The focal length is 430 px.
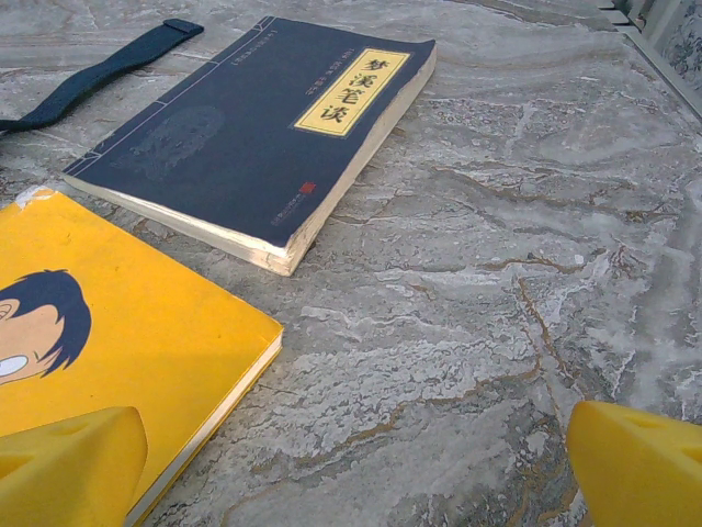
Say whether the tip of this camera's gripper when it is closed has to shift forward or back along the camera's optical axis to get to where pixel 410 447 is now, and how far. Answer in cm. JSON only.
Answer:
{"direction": "forward", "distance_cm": 4.7}

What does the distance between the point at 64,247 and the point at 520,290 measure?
0.19 meters

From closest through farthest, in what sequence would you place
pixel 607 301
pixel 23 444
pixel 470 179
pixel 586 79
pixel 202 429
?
pixel 23 444, pixel 202 429, pixel 607 301, pixel 470 179, pixel 586 79

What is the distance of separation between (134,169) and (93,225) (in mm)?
40

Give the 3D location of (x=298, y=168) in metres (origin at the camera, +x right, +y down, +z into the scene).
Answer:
(-0.025, -0.045, 0.201)

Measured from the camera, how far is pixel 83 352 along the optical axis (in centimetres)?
14.4

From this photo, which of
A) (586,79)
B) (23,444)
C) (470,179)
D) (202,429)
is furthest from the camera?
(586,79)

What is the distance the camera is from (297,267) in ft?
0.60

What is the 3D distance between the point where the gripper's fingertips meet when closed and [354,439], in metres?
0.05

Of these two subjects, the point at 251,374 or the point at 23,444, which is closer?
the point at 23,444

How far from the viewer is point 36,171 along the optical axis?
0.22 metres

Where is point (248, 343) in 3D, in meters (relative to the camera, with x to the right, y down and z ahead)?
(-0.036, 0.027, 0.147)

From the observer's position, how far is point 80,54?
0.29m

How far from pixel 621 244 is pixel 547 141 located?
7.5cm

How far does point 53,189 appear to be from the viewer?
0.21 metres

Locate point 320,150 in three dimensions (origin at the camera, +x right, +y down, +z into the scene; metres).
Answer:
(-0.015, -0.055, 0.208)

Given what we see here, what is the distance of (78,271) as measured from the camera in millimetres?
164

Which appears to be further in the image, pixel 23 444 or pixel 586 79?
pixel 586 79

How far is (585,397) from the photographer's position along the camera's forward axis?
15.1 cm

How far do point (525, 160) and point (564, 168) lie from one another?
0.02m

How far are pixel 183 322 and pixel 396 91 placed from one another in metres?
0.17

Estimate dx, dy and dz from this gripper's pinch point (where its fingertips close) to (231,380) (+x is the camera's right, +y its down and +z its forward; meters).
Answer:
(-0.040, 0.003, 0.046)

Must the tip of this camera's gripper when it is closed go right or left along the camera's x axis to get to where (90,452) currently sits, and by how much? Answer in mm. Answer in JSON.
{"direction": "left", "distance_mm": 48}

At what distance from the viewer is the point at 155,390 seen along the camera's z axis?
0.14m

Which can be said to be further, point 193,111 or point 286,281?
point 193,111

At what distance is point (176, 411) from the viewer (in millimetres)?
133

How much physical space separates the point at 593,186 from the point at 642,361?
3.78 inches
